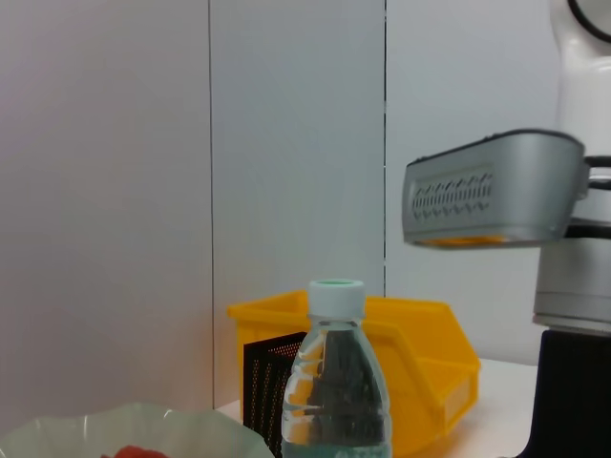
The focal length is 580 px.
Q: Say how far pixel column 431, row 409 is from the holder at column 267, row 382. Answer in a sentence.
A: They're about 144 mm apart.
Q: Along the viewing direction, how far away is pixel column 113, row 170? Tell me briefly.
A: Roughly 541 mm from the viewpoint.
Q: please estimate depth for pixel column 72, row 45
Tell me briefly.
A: Depth: 507 mm.
